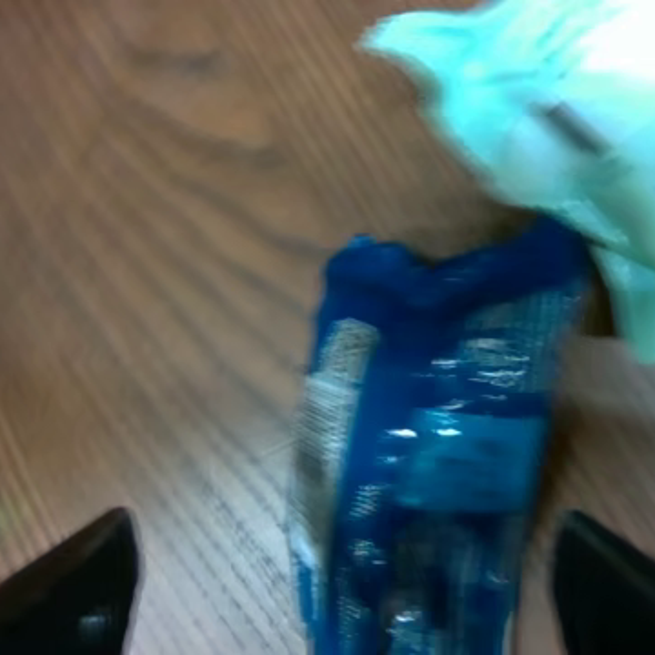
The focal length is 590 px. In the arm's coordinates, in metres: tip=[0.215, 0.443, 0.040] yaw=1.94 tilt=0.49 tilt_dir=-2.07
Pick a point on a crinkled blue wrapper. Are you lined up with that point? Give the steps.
Crinkled blue wrapper: pixel (423, 424)
Going straight down, the gripper lands at: (362, 515)
Gap right in the image ≈ 0.010 m
Gap up in the image ≈ 0.018 m
Image right, in the arm's axes = (cos(yaw), sin(yaw)) = (cos(1.94), sin(1.94)) = (-0.361, 0.933)
Image up, in the arm's axes = (-sin(yaw), cos(yaw)) = (-0.933, -0.361)
Move = gap right · image right + gap up · image up = 0.010 · (-0.361, 0.933) + 0.018 · (-0.933, -0.361) = (-0.020, 0.003) m
Goal = tip + move = (0.215, 0.443) + (-0.020, 0.003) = (0.195, 0.446) m
Length of the move = √((-0.020)² + 0.003²) = 0.02022 m
Lined up (within 0.02 m)? 0.02022 ≥ 0.02, so no
